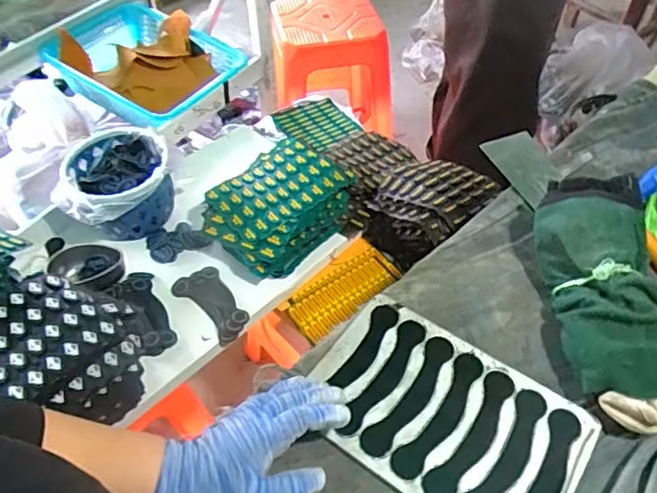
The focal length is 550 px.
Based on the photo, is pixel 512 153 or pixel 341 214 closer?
pixel 512 153

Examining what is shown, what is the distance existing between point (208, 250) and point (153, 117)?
378mm

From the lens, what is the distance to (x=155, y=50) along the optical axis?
4.407ft

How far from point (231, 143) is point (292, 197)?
1.135 ft

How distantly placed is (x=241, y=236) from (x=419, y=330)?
39.6 cm

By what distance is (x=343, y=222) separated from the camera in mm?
947

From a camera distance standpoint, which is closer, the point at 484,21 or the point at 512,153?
the point at 512,153

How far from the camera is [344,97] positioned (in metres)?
2.021

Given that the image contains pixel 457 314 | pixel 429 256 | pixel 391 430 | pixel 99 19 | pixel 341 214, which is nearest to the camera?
pixel 391 430

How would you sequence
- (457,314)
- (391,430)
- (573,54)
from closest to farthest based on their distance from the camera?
(391,430), (457,314), (573,54)

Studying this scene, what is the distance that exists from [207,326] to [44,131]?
2.516 ft

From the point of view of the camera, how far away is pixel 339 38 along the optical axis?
5.117 feet

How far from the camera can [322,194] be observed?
91.5cm

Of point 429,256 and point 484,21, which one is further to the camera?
point 484,21

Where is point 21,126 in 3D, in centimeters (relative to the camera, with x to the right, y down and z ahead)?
(-74.4, -29.2, 132.9)

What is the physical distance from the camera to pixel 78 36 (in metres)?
1.303

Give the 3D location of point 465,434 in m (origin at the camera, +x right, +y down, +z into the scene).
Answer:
(0.126, 0.174, 0.505)

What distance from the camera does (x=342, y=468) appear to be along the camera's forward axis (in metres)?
0.492

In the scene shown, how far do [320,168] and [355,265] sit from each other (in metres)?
0.177

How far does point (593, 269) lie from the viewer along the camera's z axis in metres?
0.560

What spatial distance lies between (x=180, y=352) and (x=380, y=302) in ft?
1.196

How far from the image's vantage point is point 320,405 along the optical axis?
478 mm

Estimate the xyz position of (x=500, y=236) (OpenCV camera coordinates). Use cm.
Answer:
(21.1, -1.2, 67.4)
